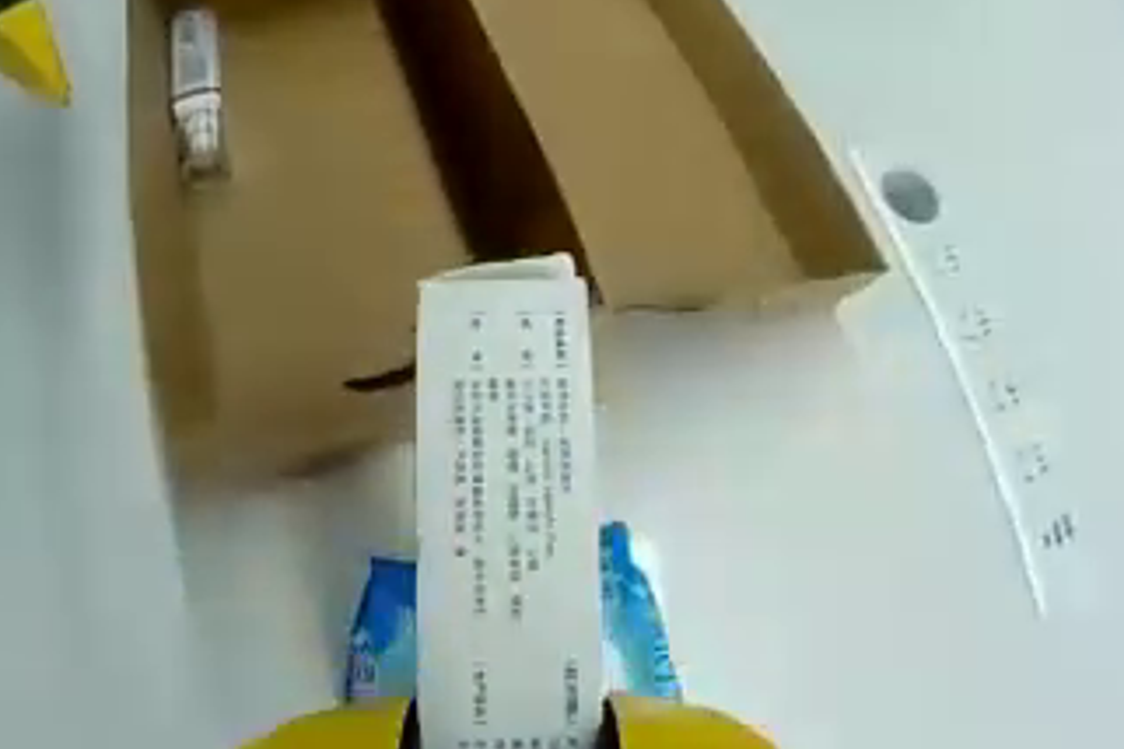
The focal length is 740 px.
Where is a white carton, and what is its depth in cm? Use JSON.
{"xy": [505, 372], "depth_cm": 11.5}
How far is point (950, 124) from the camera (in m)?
0.411
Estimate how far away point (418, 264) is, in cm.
34.3
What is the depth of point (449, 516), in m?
0.109
